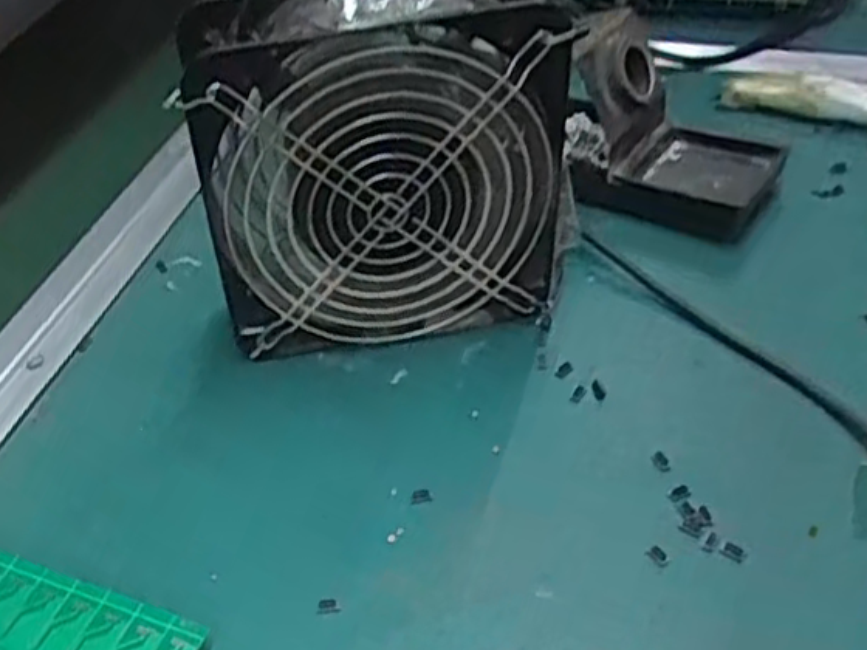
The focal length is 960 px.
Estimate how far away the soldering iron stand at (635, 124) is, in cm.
49.3
